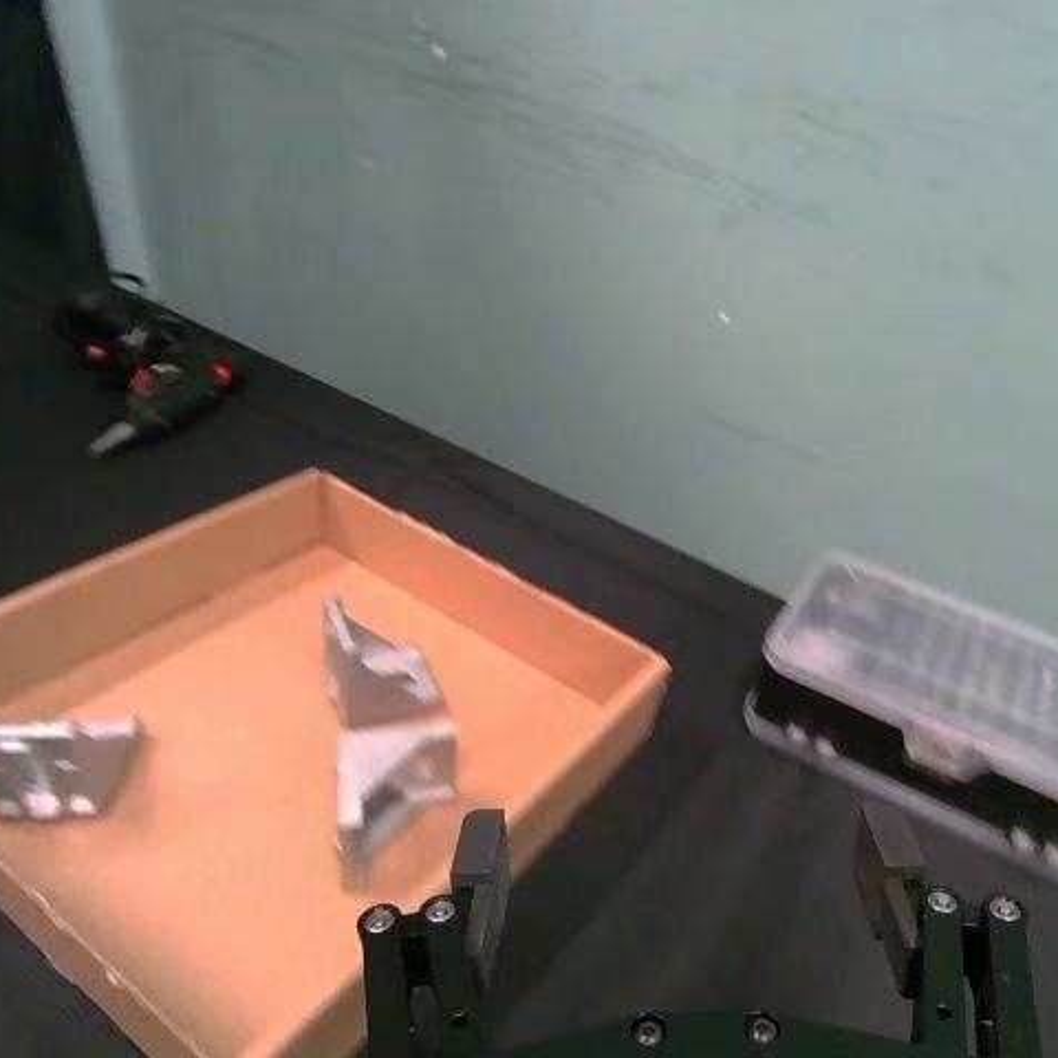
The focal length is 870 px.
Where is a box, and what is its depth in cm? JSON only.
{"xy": [195, 909], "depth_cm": 26.9}
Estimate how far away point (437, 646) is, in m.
0.39
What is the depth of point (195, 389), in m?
0.51
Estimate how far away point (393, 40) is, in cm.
77.7
